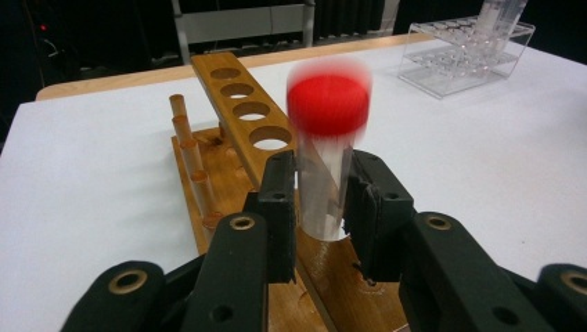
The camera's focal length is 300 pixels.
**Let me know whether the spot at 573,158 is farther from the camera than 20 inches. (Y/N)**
N

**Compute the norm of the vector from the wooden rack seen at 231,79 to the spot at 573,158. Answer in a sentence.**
It comes to 13.4 inches.

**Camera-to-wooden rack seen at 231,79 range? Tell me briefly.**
8.3 inches or so.

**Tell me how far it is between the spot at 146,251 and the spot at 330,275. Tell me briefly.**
roughly 6.2 inches

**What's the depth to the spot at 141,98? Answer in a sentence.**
The camera is 14.3 inches from the spot at 141,98.

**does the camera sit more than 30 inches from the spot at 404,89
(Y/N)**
N

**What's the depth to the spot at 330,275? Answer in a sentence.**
I'd say 3.6 inches.

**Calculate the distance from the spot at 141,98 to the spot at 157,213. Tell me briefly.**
Around 7.7 inches.

